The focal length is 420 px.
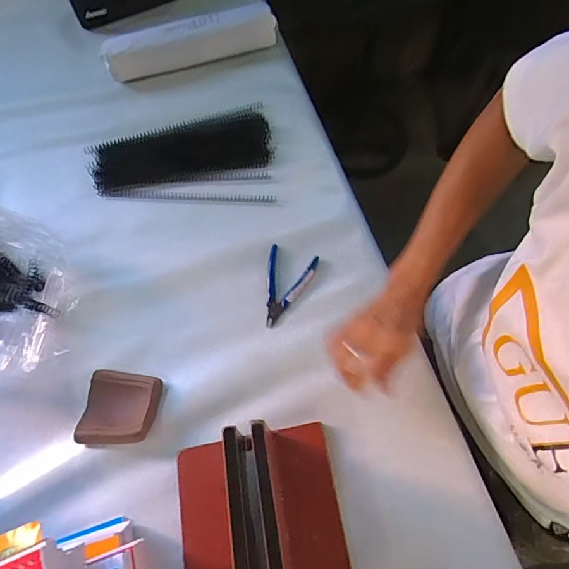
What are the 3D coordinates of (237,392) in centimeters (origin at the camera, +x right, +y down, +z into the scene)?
(-6.1, 14.0, 54.4)

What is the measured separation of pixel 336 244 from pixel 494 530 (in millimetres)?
400

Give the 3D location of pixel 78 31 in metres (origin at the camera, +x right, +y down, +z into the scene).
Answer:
(-0.404, -0.495, 0.823)

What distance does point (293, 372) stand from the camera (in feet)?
1.805

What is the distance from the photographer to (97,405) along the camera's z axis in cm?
52.1

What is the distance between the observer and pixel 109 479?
50.2cm

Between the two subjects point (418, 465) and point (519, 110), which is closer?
point (519, 110)

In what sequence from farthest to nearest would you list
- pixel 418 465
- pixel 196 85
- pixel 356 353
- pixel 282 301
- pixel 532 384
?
pixel 196 85, pixel 282 301, pixel 418 465, pixel 356 353, pixel 532 384

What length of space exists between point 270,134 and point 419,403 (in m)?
0.483

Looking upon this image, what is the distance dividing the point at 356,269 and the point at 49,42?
2.530 feet

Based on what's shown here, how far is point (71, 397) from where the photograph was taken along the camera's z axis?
0.544 m

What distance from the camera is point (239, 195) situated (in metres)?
0.663

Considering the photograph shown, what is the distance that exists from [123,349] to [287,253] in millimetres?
265

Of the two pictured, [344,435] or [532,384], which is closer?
[532,384]

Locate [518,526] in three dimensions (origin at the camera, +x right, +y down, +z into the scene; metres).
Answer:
(0.318, 0.329, 0.571)

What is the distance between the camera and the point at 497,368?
325 mm

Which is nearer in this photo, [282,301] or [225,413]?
[225,413]

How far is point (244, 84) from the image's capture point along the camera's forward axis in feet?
2.562

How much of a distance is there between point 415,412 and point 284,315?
210mm

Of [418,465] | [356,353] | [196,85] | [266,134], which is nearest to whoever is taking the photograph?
[356,353]

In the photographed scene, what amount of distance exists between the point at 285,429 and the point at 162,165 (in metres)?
0.452

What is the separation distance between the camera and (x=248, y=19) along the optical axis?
750 mm

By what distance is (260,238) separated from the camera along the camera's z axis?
0.638 m
